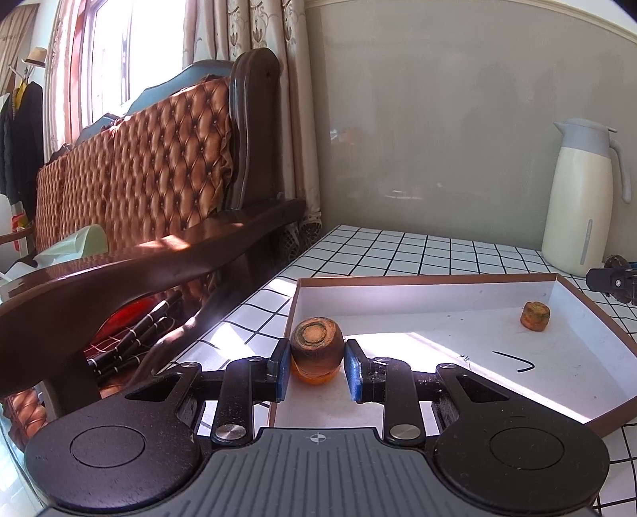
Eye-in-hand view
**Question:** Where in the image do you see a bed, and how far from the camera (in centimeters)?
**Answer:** no bed visible

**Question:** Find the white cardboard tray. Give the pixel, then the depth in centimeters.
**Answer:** <438, 294>, 30.9 cm

